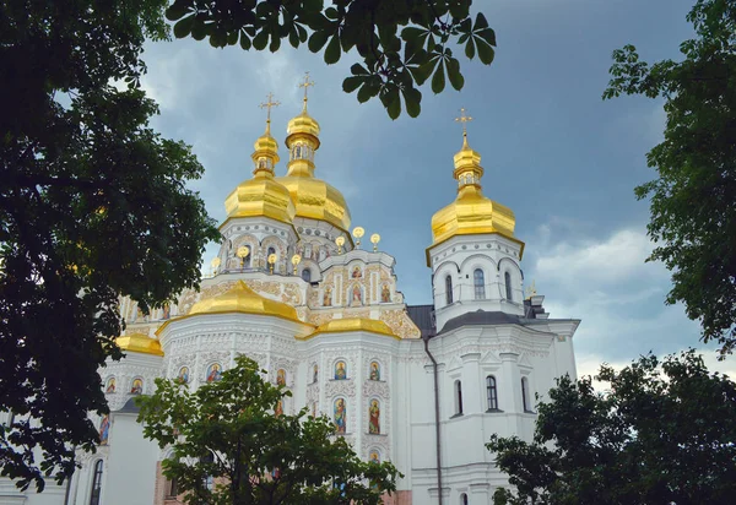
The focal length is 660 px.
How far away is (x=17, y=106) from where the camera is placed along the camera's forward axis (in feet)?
23.0

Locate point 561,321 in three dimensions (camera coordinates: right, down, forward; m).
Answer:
(8.37, 3.00, 28.62)

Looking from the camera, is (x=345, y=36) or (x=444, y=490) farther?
(x=444, y=490)

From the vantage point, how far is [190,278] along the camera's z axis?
9820mm

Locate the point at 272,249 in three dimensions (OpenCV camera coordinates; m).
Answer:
(-4.78, -0.15, 33.22)

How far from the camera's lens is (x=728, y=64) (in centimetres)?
908

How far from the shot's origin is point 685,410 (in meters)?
12.4

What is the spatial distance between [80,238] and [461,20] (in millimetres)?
6313

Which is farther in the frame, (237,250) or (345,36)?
(237,250)

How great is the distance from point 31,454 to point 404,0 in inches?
284

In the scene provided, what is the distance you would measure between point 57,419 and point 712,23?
9905mm

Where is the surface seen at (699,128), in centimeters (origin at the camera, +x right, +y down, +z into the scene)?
(489, -183, 973)

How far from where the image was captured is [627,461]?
44.2 ft

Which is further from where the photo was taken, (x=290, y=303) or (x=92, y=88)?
(x=290, y=303)

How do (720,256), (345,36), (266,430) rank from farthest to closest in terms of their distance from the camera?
(266,430)
(720,256)
(345,36)

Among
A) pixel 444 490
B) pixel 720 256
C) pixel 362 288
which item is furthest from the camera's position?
pixel 362 288

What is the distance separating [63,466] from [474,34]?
667 cm

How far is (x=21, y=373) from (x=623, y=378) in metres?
12.1

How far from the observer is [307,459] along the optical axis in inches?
488

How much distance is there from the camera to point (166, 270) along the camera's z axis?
8.70 meters

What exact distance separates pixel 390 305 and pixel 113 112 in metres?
21.7

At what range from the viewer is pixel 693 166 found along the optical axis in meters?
10.1

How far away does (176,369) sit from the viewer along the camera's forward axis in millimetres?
27094
